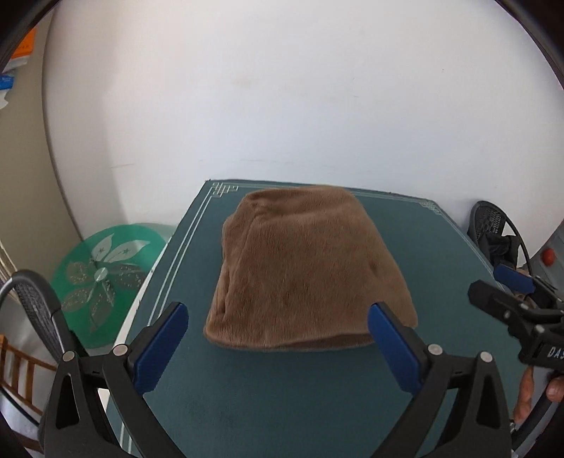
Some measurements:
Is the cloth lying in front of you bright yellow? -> No, it's brown.
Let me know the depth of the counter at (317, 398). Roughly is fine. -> 20 cm
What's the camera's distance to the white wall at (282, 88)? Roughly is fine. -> 42 cm
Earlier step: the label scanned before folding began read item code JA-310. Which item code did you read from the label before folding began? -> The label's item code was JA-310.
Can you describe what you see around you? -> A folded brown cloth lies on a dark green table, between the blue-tipped fingers of my gripper. Behind the table is a plain white wall, with a round green object with a leaf-like pattern on the left and dark mesh-backed chairs at the sides. Part of another robotic gripper and someone's fingers show at the right edge.
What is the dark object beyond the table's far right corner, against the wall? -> A black mesh-backed chair.
